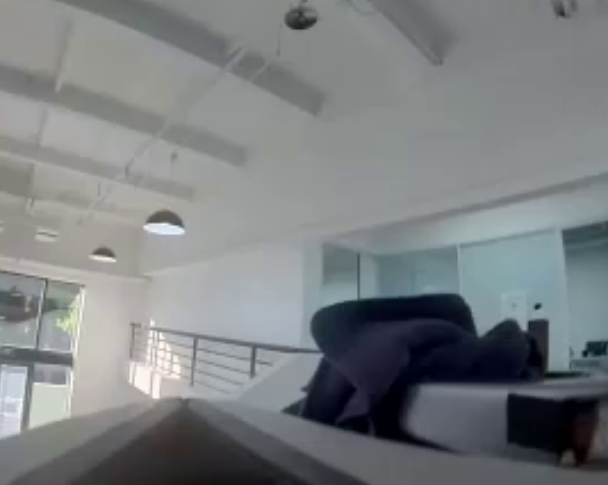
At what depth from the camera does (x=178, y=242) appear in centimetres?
465.9

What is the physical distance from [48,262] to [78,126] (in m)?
2.748

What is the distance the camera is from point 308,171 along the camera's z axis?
318.7 centimetres

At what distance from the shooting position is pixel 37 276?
14.618 feet

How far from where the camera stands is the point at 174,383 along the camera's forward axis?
13.902 ft

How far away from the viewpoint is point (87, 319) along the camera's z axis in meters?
4.818

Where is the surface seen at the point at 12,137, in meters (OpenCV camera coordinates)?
(-3.168, -1.228, 2.815)

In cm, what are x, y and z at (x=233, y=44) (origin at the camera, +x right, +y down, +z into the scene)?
(-46.2, -153.6, 240.9)

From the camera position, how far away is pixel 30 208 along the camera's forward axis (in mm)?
4010

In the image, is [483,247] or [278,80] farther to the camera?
[483,247]

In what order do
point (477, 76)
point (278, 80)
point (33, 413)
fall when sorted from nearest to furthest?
point (477, 76) < point (278, 80) < point (33, 413)

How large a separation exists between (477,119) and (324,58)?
1239mm

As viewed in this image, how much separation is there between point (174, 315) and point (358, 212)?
321.7cm

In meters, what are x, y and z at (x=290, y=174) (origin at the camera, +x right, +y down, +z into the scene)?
(-0.116, -0.660, 3.352)

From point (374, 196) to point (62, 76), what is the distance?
2.772 meters

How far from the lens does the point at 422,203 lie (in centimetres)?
240.7

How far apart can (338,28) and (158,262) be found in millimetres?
4094

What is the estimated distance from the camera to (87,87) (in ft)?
8.255

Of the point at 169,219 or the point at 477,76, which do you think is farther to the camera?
the point at 169,219

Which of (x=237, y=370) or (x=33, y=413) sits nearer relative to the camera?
(x=237, y=370)

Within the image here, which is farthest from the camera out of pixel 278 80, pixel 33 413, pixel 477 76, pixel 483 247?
pixel 33 413

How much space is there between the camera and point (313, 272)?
3.353 m

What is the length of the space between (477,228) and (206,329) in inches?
121.61
